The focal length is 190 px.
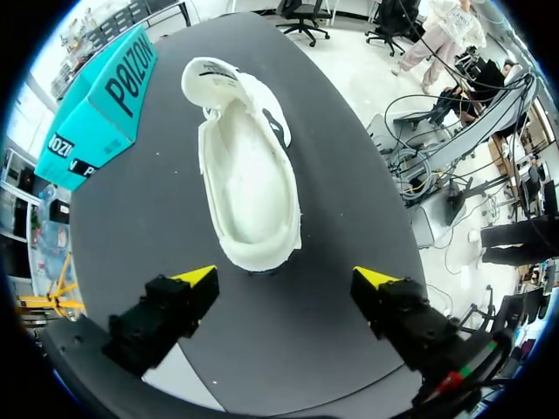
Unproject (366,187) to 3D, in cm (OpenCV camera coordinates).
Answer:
(12.4, -2.7, 25.3)

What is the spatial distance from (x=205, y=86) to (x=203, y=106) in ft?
0.061

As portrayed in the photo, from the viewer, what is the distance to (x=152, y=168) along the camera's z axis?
24.9 centimetres

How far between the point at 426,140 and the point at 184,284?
50.94 inches

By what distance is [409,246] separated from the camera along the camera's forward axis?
235mm

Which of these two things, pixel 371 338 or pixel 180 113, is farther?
pixel 180 113

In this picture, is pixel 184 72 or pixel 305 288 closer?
pixel 184 72

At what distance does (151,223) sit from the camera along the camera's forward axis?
0.749 ft

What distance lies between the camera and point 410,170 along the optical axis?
860mm

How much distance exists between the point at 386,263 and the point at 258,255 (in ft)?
0.656

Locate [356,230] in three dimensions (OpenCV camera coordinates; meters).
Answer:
(0.102, 0.035, 0.238)

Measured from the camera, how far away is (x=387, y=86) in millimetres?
1337

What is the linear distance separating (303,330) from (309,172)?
0.220 m

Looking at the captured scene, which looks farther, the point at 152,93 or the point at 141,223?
the point at 152,93

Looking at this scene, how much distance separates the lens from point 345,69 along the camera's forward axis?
1350mm

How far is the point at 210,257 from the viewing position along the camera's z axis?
22.3 centimetres

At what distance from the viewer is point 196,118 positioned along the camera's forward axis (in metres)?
0.272

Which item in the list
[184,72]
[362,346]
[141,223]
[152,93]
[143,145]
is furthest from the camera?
[152,93]

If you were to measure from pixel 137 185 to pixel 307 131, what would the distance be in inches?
11.75

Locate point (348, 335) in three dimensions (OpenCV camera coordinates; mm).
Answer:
(95, 187, 203)

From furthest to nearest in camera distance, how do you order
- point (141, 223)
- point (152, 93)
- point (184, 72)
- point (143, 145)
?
point (152, 93), point (143, 145), point (141, 223), point (184, 72)

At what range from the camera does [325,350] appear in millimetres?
197

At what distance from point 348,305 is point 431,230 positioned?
79.4 centimetres
